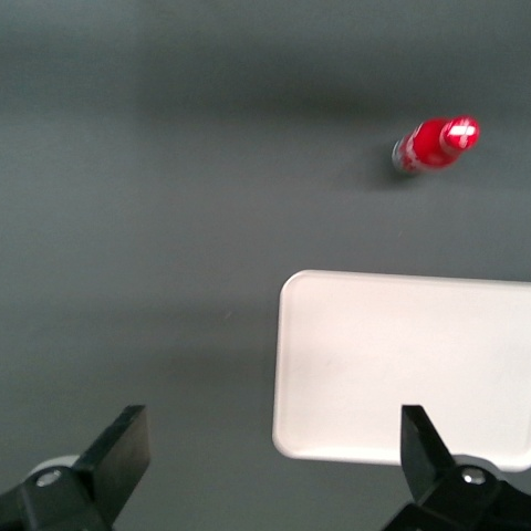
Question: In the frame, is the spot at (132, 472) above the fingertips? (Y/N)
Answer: N.

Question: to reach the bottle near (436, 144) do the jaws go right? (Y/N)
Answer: Y

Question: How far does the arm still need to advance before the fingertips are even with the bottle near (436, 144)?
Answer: Roughly 261 millimetres.

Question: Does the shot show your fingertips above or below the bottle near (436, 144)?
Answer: Below.

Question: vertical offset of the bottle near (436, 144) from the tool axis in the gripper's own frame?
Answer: 135 millimetres up.

